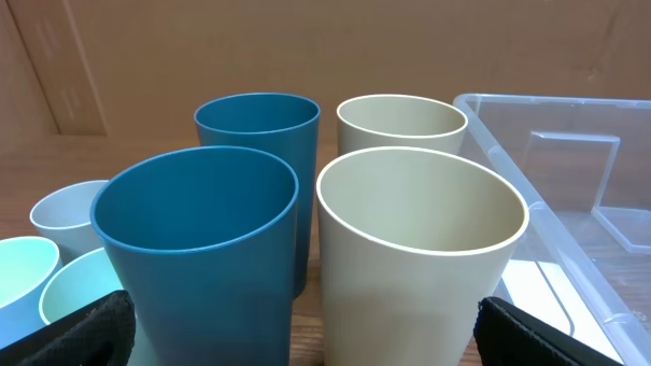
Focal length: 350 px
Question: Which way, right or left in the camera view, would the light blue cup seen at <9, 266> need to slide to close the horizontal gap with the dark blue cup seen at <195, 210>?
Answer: Right.

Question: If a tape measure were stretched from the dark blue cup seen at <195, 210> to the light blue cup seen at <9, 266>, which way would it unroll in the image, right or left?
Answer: Left.

